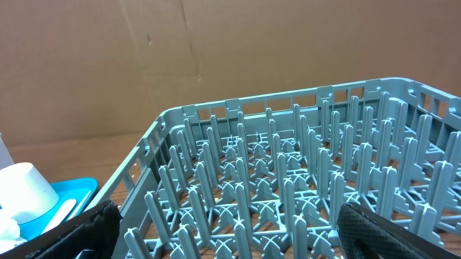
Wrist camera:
the cup located at (29, 197) separation from fingertips (centimetres):
45
